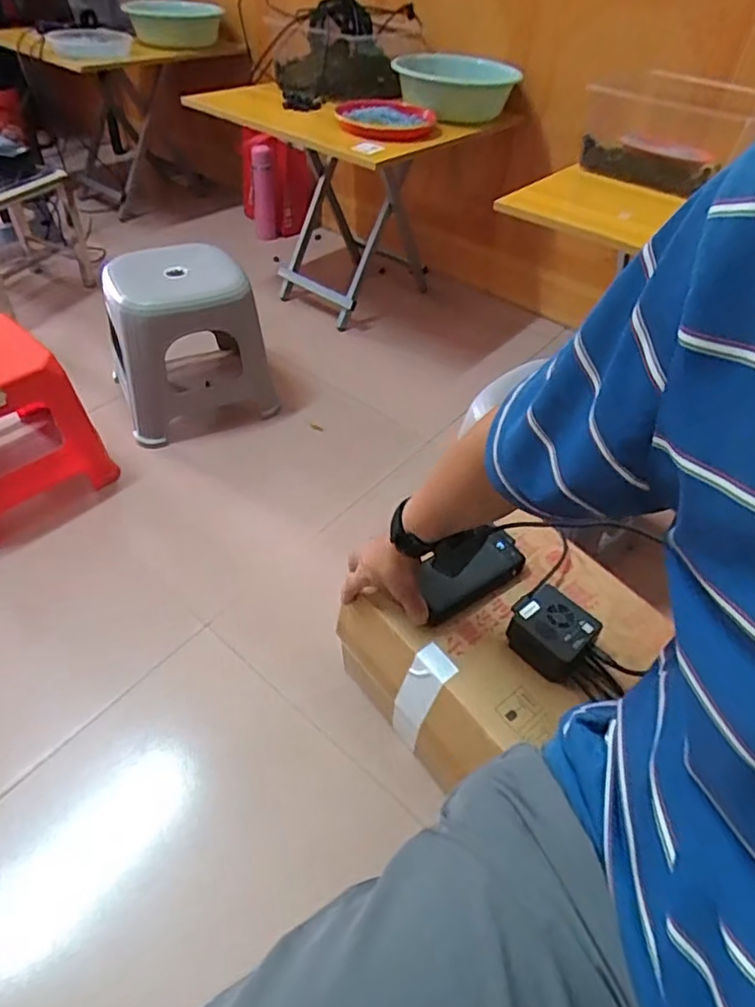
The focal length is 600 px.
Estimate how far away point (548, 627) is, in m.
0.660
